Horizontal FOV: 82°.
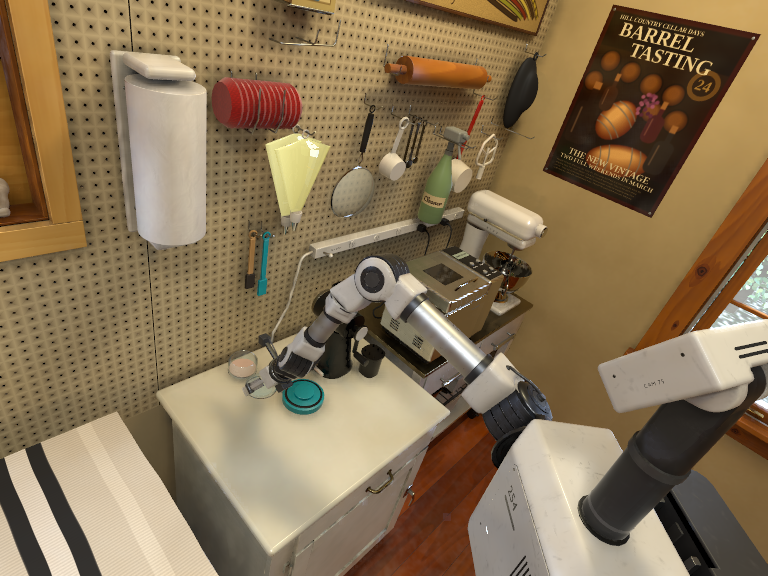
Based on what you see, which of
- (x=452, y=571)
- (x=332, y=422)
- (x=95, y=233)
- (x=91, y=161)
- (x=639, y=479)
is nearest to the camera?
(x=639, y=479)

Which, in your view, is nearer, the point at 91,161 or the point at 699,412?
the point at 699,412

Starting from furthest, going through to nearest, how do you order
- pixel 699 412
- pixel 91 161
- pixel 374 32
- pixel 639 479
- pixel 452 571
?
pixel 452 571, pixel 374 32, pixel 91 161, pixel 639 479, pixel 699 412

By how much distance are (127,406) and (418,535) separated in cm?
127.5

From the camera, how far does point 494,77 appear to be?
166.6cm

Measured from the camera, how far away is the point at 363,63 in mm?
1196

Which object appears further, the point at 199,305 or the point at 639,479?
the point at 199,305

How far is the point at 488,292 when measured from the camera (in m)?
1.57

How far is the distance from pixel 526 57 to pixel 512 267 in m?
0.85

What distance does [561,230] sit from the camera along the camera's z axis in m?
1.93

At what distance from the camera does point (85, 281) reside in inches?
38.03

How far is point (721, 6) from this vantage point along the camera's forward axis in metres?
1.40

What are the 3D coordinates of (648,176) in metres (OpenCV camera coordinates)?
(0.984, -0.415, 1.656)

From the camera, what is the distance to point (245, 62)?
3.170 feet

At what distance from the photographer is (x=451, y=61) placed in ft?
4.74

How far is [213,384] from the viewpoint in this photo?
1.31m

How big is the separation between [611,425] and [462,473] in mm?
721

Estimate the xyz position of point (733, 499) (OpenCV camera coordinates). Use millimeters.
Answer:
(1377, 833, 1754)

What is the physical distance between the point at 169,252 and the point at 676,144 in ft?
5.52

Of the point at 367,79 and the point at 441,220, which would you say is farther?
the point at 441,220

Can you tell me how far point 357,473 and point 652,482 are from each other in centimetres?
80.6

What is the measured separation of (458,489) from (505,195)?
139.0 cm

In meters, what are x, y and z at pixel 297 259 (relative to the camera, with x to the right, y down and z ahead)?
(-0.275, -0.090, 1.413)
